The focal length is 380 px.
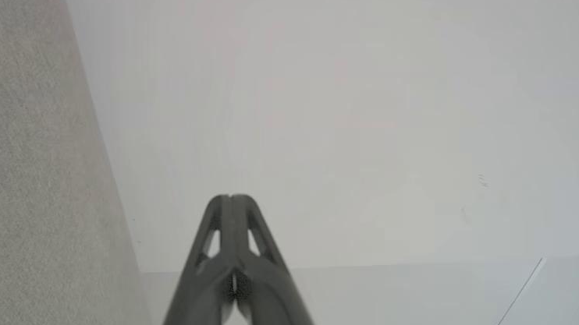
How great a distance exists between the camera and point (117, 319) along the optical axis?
16.68 inches

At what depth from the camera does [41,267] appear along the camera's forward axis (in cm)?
25.1

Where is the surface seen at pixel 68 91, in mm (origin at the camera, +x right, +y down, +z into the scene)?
(-195, -63, 312)

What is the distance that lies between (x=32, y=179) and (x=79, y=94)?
5.22 inches

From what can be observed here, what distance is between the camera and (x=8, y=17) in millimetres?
219

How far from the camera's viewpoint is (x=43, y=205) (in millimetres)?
255

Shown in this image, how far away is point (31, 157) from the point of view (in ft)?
0.792

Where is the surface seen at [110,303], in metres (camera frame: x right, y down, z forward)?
(-0.195, 0.154, 0.399)

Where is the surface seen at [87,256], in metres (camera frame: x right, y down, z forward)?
(-0.186, 0.088, 0.334)

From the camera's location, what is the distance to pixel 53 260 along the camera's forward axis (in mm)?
268

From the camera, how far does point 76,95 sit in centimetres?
32.9

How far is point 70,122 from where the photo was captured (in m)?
0.311

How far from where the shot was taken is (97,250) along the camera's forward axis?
14.25 inches
